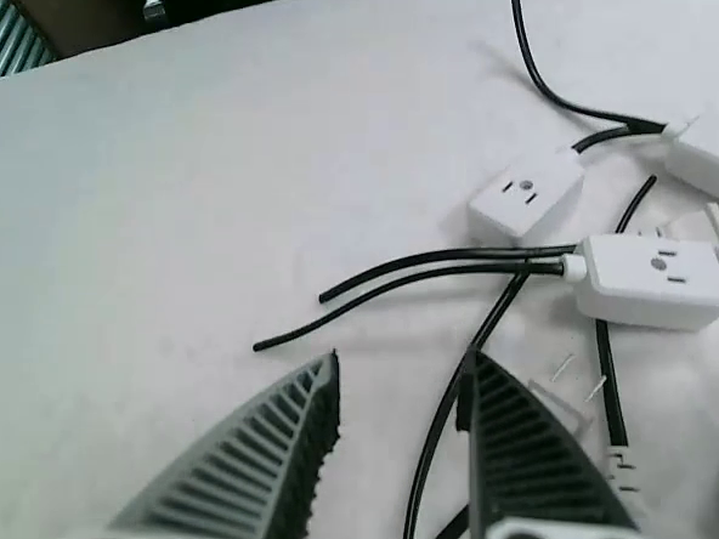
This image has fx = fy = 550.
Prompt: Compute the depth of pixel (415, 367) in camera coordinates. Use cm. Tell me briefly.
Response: In camera coordinates, pixel (415, 367) has a depth of 23 cm.

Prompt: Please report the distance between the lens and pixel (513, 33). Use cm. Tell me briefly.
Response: In camera coordinates, pixel (513, 33) has a depth of 34 cm.

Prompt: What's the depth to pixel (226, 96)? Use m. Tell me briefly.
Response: From where the picture was taken, pixel (226, 96) is about 0.39 m away.

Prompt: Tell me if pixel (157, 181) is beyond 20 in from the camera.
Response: No

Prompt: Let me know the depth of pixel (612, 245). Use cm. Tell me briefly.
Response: The depth of pixel (612, 245) is 22 cm.

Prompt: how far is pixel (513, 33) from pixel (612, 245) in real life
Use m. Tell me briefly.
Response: The distance separating pixel (612, 245) and pixel (513, 33) is roughly 0.19 m.

